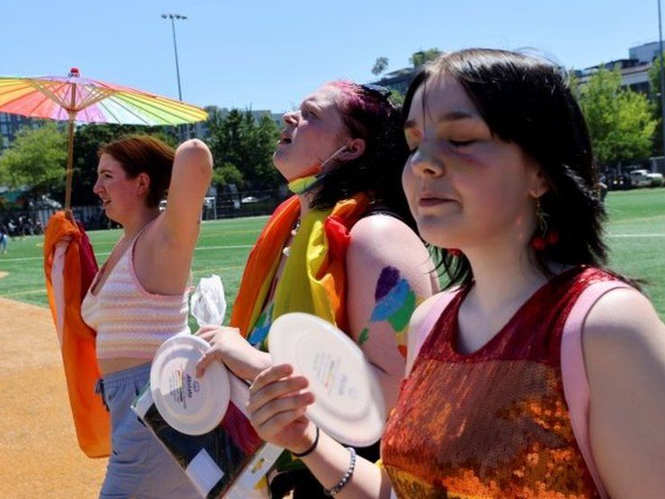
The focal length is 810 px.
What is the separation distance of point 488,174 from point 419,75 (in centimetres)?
29

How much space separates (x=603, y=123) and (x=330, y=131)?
215ft

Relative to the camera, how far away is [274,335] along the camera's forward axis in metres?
1.50

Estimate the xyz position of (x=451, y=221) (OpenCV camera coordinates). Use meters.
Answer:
(0.21, -0.05, 1.43)

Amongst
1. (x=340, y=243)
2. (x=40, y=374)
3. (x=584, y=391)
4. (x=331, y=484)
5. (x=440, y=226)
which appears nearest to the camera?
(x=584, y=391)

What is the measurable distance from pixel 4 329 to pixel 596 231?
11.4 meters

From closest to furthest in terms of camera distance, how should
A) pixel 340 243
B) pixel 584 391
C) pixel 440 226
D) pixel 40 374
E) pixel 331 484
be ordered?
pixel 584 391, pixel 440 226, pixel 331 484, pixel 340 243, pixel 40 374

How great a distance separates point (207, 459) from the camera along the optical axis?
1944mm

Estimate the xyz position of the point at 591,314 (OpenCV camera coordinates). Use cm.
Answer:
(39, 10, 124)

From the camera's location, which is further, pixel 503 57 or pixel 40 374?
pixel 40 374

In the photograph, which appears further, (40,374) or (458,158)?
(40,374)

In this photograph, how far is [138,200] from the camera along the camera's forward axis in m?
3.76

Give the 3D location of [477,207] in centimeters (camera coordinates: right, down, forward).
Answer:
(25, -7, 142)

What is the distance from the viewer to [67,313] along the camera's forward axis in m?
3.74

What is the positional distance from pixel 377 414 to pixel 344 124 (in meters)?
1.23

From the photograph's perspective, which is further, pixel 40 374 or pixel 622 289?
pixel 40 374

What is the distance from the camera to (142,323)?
3.32 meters

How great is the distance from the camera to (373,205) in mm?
2383

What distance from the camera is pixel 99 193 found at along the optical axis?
3802 millimetres

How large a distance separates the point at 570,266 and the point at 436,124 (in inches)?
13.7

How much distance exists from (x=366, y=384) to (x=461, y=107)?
0.54 m

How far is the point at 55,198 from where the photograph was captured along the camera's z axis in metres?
76.2

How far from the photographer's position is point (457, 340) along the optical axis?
1.52 metres
